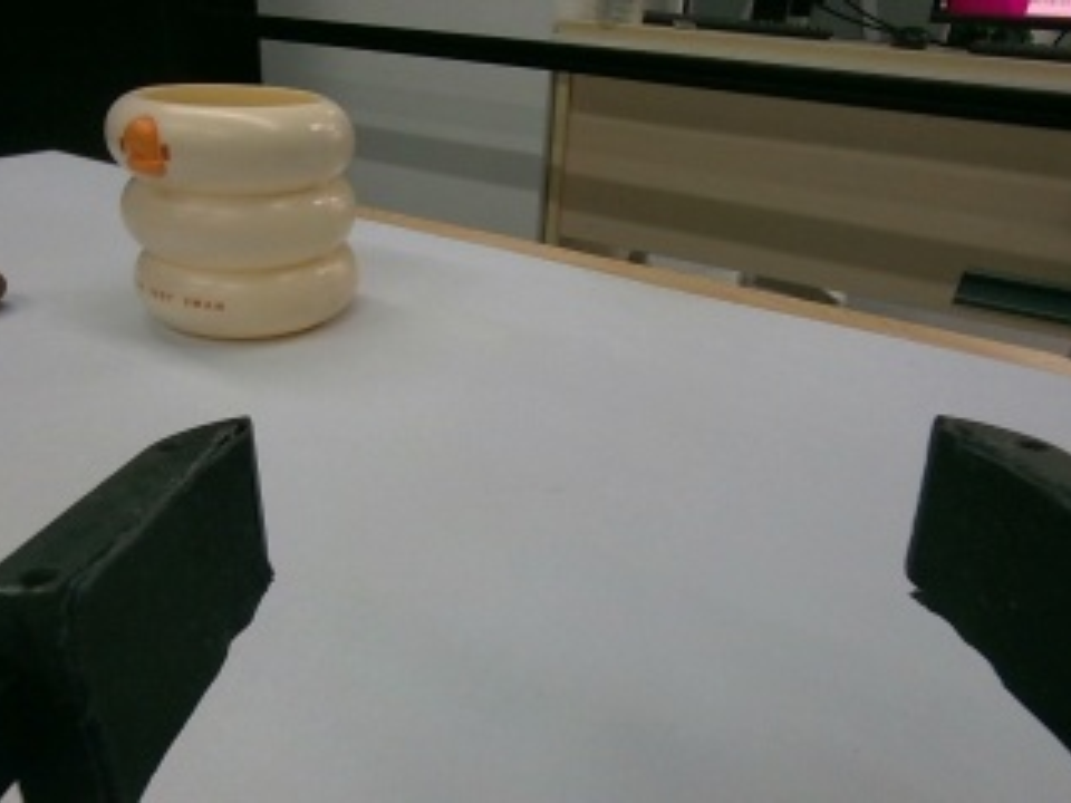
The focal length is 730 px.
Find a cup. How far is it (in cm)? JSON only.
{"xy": [242, 202], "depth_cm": 30.3}
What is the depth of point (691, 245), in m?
1.47
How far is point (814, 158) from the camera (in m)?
1.30
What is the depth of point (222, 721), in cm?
16.2
